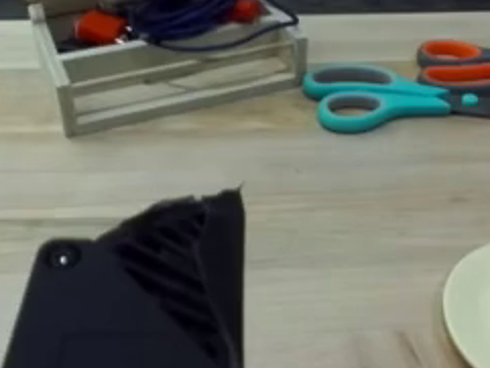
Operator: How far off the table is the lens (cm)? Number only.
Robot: 29.2
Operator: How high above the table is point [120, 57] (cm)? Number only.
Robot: 3.9
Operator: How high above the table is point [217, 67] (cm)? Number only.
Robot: 1.7
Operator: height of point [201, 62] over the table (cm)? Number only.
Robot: 2.7
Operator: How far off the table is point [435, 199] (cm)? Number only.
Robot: 0.0
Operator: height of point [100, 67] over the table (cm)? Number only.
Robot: 3.4
